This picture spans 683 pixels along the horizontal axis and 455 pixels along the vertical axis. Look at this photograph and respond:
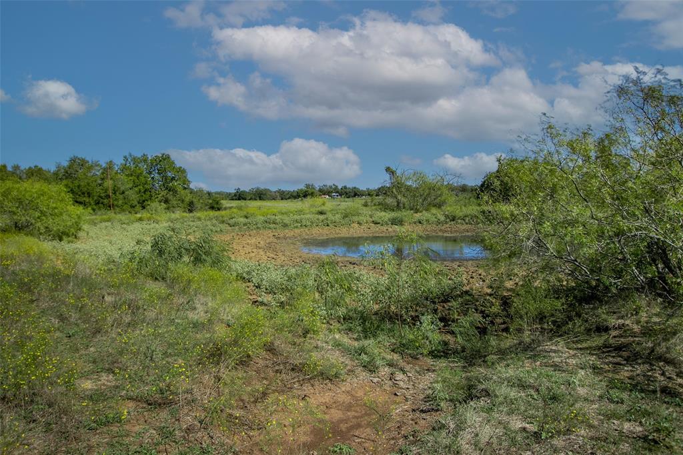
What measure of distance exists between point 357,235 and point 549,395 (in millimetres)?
26592

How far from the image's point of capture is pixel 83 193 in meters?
45.2

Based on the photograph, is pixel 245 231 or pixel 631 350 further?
pixel 245 231

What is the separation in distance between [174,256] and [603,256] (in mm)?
9690

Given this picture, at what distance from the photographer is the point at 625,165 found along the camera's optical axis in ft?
26.0

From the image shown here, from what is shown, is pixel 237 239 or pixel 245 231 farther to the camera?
pixel 245 231

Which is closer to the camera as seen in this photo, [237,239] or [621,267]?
[621,267]

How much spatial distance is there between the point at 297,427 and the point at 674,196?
20.1ft

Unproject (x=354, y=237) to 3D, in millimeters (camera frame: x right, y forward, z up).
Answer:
(892, 31375, -663)

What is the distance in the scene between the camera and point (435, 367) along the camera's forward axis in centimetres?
726

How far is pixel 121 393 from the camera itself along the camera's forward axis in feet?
17.6

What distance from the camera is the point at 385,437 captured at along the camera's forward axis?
17.0 ft

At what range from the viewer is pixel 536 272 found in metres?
9.04

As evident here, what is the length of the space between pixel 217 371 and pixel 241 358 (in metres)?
0.52

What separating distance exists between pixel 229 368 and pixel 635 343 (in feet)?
20.8

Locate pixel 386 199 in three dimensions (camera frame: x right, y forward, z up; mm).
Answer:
(4552, 46281, 2799)

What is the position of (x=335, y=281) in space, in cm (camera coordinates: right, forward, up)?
(-13, 1056, -125)

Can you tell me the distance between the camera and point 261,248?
2336cm

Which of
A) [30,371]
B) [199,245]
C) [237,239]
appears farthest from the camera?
[237,239]

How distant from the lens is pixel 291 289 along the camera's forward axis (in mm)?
10727

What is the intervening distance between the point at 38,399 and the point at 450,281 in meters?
8.68

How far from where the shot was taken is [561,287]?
9.20 meters

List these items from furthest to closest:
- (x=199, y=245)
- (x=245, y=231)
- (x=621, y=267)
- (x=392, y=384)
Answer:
1. (x=245, y=231)
2. (x=199, y=245)
3. (x=621, y=267)
4. (x=392, y=384)
